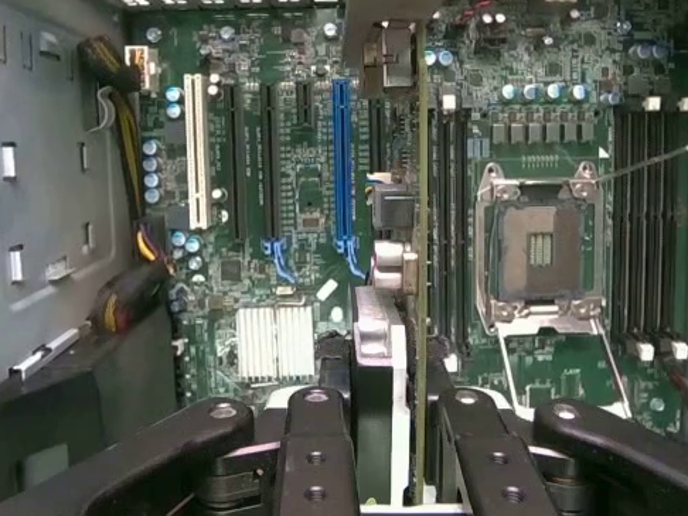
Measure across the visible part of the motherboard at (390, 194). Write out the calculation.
Real span ~ 31.7 cm
Opposite edges: (146, 193), (687, 197)
Apparent span = sqrt((687 - 146)**2 + (197 - 193)**2) = 541 px
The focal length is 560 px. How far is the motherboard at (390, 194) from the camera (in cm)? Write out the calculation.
Distance from the camera = focal length * real span / apparent span = 560 * 31.7 / 541 = 32.8 cm
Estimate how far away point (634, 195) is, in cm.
32.4
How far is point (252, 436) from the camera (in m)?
0.101
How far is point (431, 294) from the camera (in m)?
0.327
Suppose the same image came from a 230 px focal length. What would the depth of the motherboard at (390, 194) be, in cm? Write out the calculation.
Distance from the camera = focal length * real span / apparent span = 230 * 31.7 / 541 = 13.5 cm
